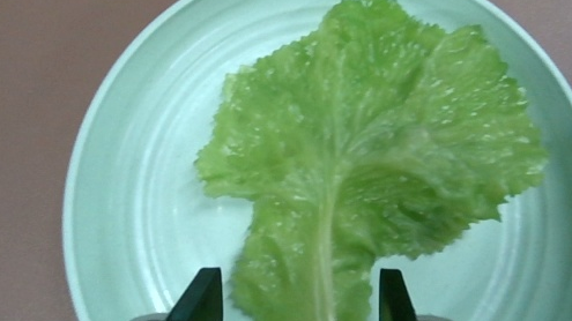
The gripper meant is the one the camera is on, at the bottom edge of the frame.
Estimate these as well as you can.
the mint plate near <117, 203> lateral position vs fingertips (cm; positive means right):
-6.8
